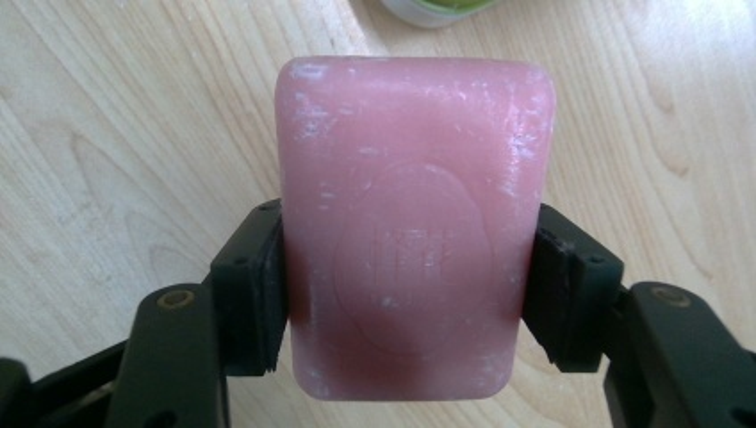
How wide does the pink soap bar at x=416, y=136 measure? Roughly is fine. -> roughly 4 cm
